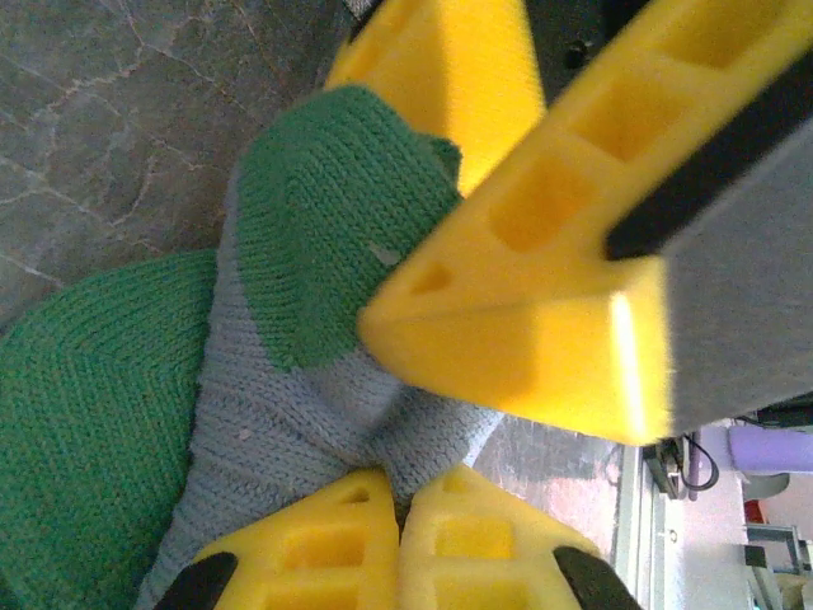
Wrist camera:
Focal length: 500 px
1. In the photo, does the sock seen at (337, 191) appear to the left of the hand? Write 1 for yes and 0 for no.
1
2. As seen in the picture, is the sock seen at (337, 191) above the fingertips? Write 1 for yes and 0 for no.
1
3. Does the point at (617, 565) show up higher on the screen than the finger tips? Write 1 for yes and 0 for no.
0
